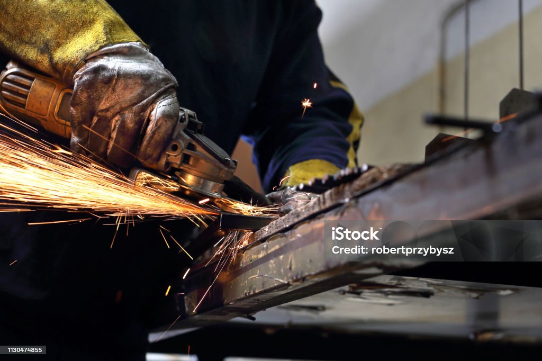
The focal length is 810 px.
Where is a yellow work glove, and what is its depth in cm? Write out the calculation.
Location: (297, 179)
Opposite edges: (277, 204), (325, 160)
Size in pixels = sqrt((325 - 277)^2 + (204 - 160)^2) = 65 px
Real size ≈ 9.2 cm
Distance = focal length * real size / size in pixels = 810 * 9.2 / 65 = 114.6 cm
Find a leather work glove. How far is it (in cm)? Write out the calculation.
Location: (123, 105)
Opposite edges: (120, 165), (125, 43)
Size in pixels = sqrt((125 - 120)^2 + (165 - 43)^2) = 122 px
Real size ≈ 13.3 cm
Distance = focal length * real size / size in pixels = 810 * 13.3 / 122 = 88.3 cm
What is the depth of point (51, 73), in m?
0.909
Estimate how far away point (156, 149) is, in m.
0.868
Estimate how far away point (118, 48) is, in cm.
89.3
